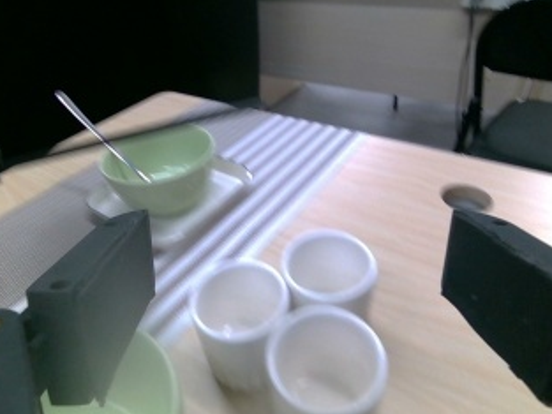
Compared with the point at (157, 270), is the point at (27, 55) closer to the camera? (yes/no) no
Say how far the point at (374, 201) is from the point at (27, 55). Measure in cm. around 103.4cm
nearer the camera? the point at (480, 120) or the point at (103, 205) the point at (103, 205)
